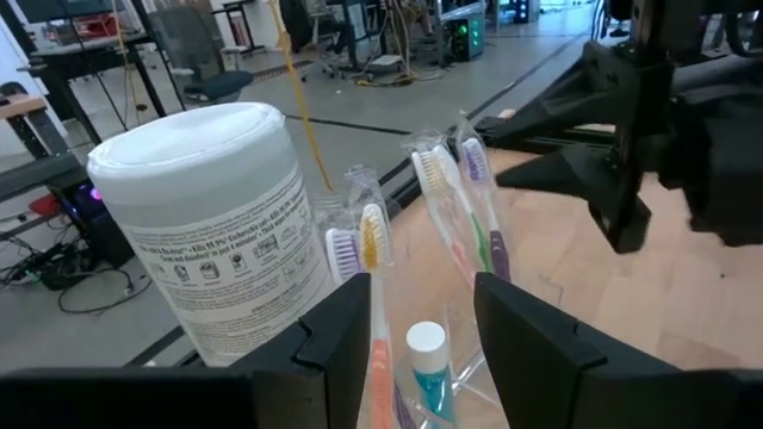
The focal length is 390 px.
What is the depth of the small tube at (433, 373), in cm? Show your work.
Physical size ≈ 2.0 cm
Opposite edges: (415, 377), (449, 370)
Size in pixels = √((449 - 415)² + (377 - 370)²) = 35 px
Depth = focal length · physical size / size in pixels = 390 · 2.0 / 35 = 22.3 cm
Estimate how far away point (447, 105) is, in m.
3.27
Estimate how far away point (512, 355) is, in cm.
8.1
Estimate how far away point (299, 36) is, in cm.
460.3
